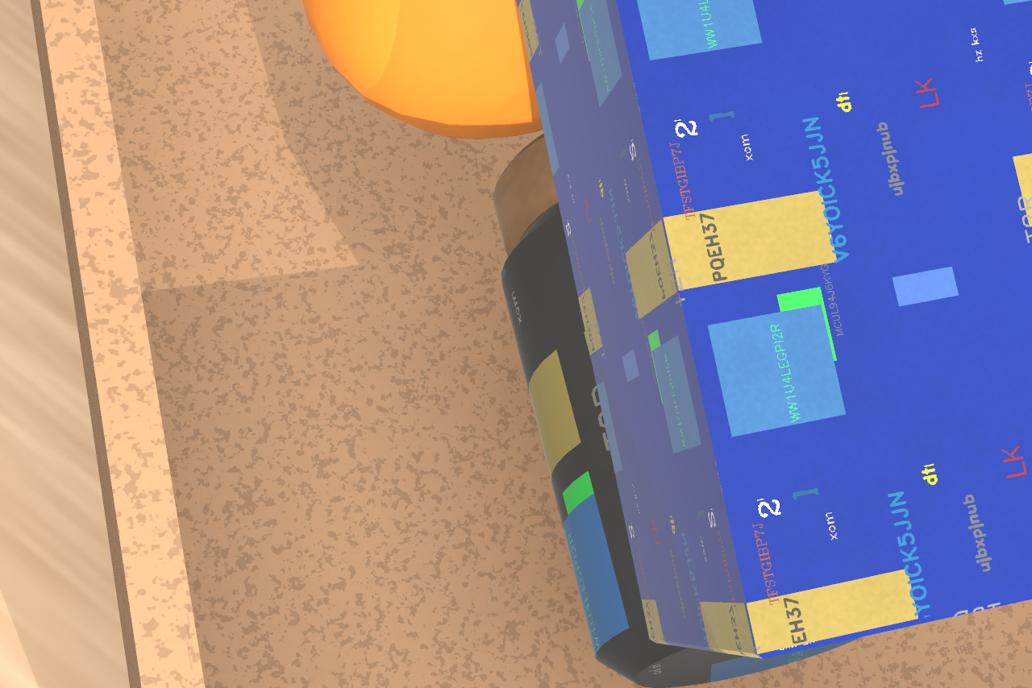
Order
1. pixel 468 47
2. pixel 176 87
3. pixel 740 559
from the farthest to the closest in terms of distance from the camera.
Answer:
pixel 176 87 → pixel 468 47 → pixel 740 559

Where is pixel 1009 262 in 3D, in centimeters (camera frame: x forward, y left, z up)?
(22.5, -6.6, 1.1)

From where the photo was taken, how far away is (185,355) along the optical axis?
13.69 inches

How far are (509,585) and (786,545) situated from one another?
132 mm

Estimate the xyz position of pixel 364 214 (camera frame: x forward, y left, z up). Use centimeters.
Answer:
(36.9, 3.3, 2.8)

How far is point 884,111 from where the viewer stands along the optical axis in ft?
0.74

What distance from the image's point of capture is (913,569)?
0.711ft

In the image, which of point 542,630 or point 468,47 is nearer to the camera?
point 468,47

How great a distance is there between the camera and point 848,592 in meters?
0.21

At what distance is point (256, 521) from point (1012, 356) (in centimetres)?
16.7

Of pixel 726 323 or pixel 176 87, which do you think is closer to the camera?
pixel 726 323

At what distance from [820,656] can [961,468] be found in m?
0.14

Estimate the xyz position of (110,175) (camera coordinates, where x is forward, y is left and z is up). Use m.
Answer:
(0.231, 0.056, 0.023)

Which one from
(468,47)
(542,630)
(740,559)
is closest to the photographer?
(740,559)

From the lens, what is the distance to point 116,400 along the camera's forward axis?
0.22 meters

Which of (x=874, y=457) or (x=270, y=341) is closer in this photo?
(x=874, y=457)

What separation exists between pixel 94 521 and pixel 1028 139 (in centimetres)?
19.6

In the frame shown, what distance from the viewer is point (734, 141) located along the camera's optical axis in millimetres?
222

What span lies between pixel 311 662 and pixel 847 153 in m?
0.16

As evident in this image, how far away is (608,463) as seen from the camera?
0.994ft

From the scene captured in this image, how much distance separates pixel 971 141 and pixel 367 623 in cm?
16.2

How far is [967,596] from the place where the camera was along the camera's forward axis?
21.7 centimetres

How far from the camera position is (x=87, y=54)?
0.24 meters
